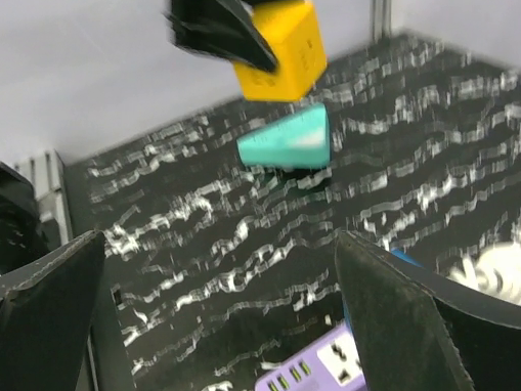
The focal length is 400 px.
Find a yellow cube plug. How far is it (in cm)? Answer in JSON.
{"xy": [286, 24], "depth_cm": 31.5}
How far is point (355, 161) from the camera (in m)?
0.56
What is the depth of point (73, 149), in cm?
77.5
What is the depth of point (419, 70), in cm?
70.5
